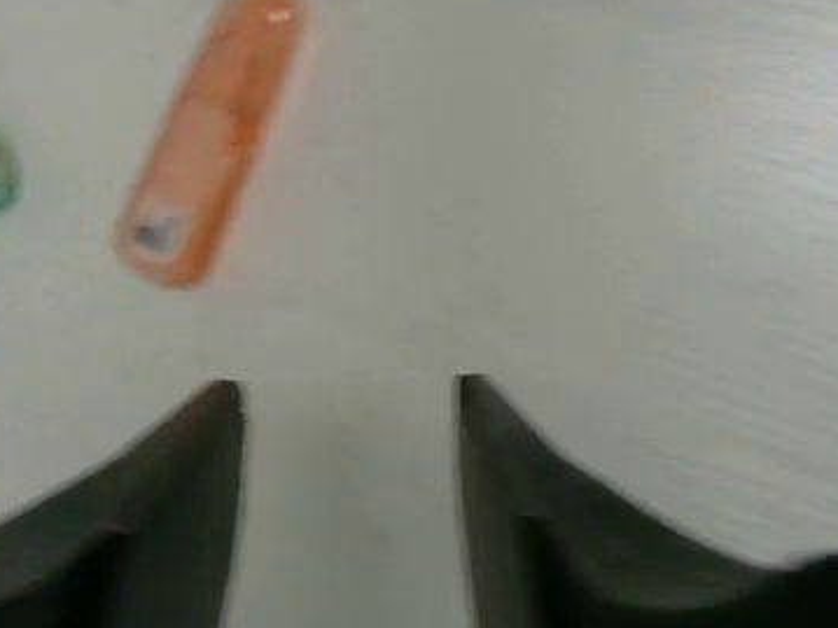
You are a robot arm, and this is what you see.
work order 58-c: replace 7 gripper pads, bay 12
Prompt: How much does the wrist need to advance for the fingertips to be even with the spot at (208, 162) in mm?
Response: Roughly 96 mm.

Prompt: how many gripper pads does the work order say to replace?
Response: it says to replace 7 gripper pads.

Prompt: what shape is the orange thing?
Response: it's long and narrow with a rounded end.

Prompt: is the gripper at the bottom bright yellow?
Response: no, the gripper's fingers are dark, close to black.

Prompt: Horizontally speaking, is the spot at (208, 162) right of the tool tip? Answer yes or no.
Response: No.

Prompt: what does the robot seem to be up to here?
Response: it looks like the open gripper is moving over a pale surface, maybe to pick something up, but the photo doesn't make it certain.

